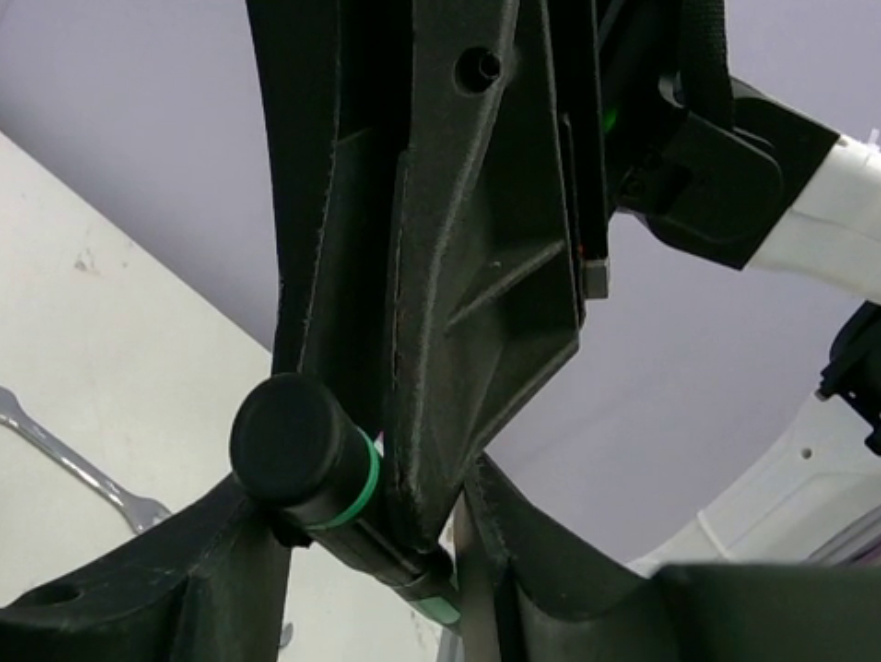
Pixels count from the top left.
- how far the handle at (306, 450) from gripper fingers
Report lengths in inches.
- Looks like 1.9 inches.
